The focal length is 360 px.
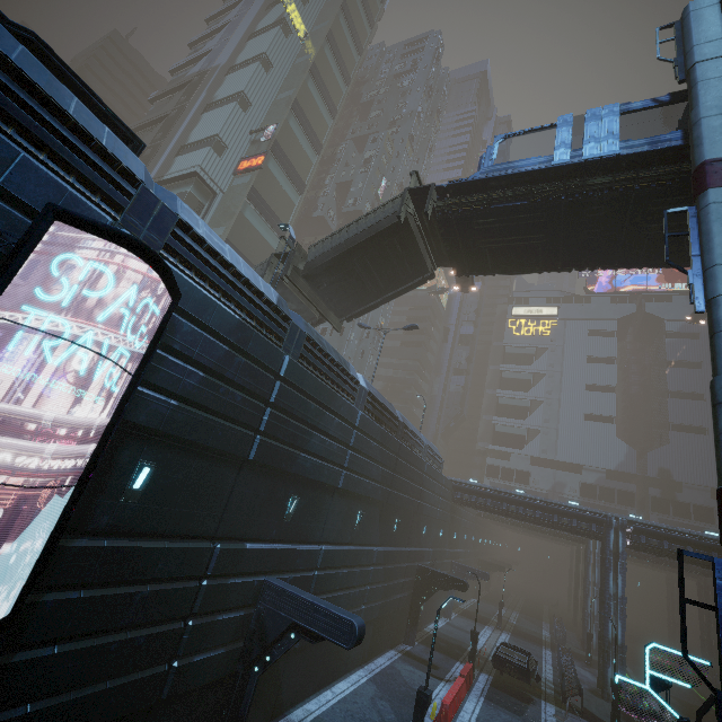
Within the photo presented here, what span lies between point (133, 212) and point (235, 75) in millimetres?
39228

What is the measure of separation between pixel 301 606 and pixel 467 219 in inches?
618

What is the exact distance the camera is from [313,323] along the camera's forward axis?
22.2 m

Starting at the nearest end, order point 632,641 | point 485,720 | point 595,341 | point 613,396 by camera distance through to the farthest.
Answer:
point 485,720 → point 632,641 → point 613,396 → point 595,341

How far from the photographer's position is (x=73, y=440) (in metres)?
7.12

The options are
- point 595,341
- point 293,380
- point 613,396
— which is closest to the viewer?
point 293,380

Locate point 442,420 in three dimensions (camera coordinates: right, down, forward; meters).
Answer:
(16.69, 12.09, 73.69)

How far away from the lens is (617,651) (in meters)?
25.4

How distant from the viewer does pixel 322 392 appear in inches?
558

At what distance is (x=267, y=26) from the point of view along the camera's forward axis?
129 ft

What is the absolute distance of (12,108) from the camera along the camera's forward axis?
6.21m

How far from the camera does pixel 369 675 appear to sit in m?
18.8

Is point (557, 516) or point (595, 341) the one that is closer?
point (557, 516)

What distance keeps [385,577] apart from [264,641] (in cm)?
1174

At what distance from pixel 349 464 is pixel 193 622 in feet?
26.9

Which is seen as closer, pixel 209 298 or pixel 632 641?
pixel 209 298

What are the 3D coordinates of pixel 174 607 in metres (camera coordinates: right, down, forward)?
(-4.70, 6.20, 9.09)

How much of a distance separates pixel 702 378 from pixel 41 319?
8657cm

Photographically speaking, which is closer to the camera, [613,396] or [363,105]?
[363,105]

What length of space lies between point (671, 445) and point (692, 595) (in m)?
41.7

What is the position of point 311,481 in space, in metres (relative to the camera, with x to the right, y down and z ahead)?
(-1.92, 4.70, 14.13)

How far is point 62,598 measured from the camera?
22.8 feet

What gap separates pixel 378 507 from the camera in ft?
66.1
